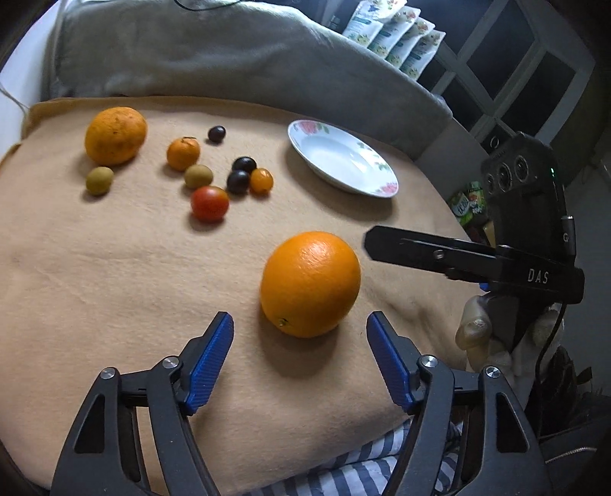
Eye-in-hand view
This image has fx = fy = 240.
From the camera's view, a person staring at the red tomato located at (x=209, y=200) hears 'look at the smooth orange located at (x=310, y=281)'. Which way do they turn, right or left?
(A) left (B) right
(B) right

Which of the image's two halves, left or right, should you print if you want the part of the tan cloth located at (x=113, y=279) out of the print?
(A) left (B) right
(B) right

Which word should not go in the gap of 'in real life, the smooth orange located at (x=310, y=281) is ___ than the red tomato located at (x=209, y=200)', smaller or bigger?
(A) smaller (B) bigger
(A) smaller

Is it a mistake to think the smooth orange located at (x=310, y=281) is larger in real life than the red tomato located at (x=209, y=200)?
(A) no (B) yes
(A) no

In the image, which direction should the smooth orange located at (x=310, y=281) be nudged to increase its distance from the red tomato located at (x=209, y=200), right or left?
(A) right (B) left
(A) right

